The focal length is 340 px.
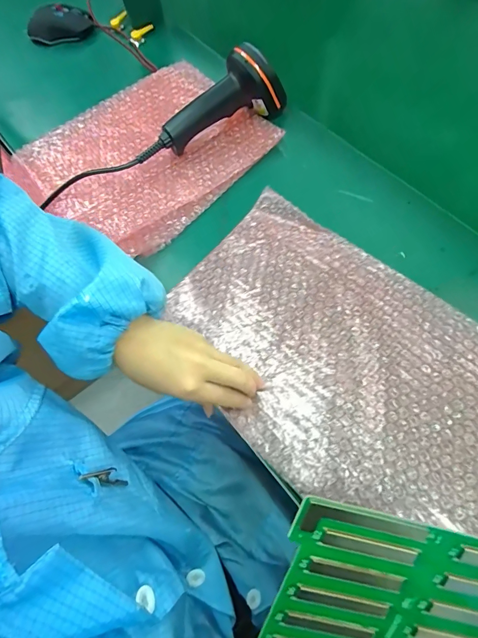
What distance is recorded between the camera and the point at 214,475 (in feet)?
1.530

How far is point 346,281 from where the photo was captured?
0.378 metres

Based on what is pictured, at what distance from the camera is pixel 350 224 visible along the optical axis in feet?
1.459

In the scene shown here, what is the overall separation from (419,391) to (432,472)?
0.233ft

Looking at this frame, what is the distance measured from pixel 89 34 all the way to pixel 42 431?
2.187 ft

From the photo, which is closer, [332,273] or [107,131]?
[332,273]

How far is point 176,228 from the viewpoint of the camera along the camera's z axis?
420mm

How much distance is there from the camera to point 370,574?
17.7 centimetres

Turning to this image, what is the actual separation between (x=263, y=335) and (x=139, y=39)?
56.7cm

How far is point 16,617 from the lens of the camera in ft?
0.542

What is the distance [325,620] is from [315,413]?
162 millimetres

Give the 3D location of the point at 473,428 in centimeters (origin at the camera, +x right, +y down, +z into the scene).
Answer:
(21.5, 10.0, 31.5)

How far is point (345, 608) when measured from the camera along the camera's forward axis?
7.21 inches

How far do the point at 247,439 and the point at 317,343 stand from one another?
0.391 ft

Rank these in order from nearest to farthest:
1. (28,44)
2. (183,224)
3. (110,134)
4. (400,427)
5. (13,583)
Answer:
(13,583)
(400,427)
(183,224)
(110,134)
(28,44)

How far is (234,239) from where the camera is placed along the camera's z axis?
16.07 inches

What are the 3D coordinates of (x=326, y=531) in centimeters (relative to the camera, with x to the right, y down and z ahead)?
(4.3, 10.4, 16.8)

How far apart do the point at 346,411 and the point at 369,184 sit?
291mm

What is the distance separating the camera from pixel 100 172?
42.5cm

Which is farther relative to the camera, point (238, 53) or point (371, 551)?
point (238, 53)

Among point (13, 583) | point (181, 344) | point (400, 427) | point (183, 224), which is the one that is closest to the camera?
point (13, 583)

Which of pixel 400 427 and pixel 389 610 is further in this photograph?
pixel 400 427

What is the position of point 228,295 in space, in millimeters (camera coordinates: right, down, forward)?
(-12, -26, 383)
